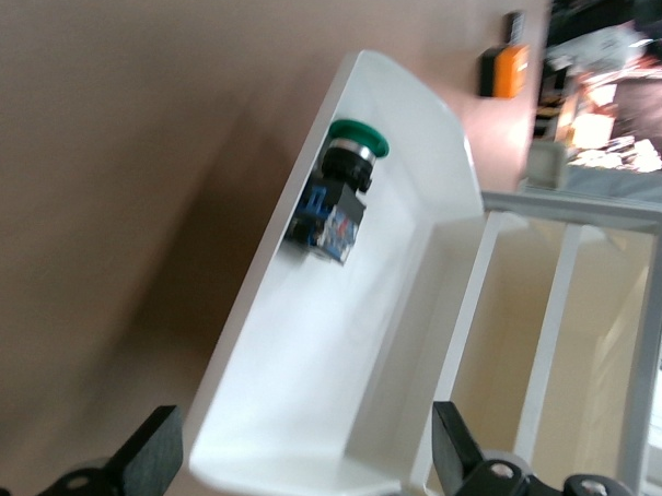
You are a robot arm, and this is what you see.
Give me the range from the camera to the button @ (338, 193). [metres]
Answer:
Roughly 0.237 m from the viewpoint.
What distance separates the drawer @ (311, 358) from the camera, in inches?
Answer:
Around 11.6 in.
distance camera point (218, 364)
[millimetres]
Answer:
The camera is 202 mm from point (218, 364).
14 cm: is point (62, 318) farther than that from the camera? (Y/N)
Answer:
Y
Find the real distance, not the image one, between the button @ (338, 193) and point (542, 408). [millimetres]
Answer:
approx 233 mm
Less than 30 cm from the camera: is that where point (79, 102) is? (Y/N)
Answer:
Y
